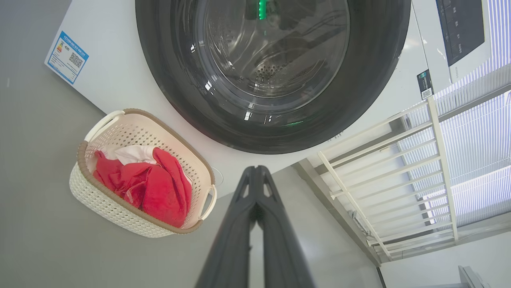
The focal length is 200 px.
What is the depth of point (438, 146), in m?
1.594
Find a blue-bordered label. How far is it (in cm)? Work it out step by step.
Location: (68, 57)
Endpoints: (54, 47), (81, 68)
Apparent size = √((81 − 54)² + (68 − 47)²) = 34 px
Real size ≈ 7.3 cm
Distance from the camera = focal length × real size ÷ apparent size = 200 × 7.3 ÷ 34 = 42.9 cm
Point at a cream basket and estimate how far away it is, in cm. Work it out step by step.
Location: (128, 127)
Endpoints: (114, 222), (176, 133)
Apparent size = √((176 − 114)² + (222 − 133)²) = 108 px
Real size ≈ 25.6 cm
Distance from the camera = focal length × real size ÷ apparent size = 200 × 25.6 ÷ 108 = 47.4 cm
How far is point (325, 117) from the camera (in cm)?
44.2
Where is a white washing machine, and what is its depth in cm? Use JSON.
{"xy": [265, 75], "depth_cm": 46.3}
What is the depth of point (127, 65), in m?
0.431
